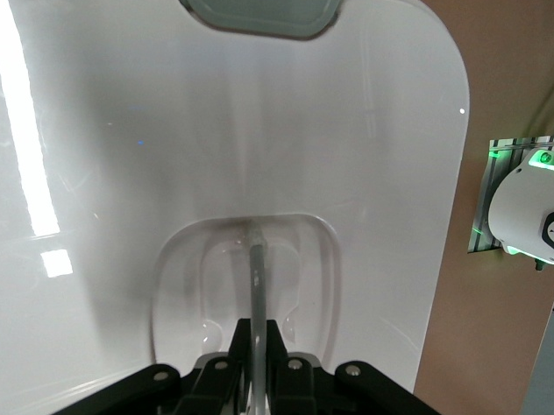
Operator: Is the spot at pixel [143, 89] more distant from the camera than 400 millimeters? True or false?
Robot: false
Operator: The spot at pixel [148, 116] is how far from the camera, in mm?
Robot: 167 millimeters
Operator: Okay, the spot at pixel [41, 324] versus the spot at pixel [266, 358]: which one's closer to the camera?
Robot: the spot at pixel [266, 358]
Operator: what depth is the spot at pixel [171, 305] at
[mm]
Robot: 188 millimeters
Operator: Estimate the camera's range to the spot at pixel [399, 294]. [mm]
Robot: 260 millimeters
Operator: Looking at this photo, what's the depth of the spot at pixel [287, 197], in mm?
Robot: 203 millimeters
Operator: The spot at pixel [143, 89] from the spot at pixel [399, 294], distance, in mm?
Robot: 223 millimeters
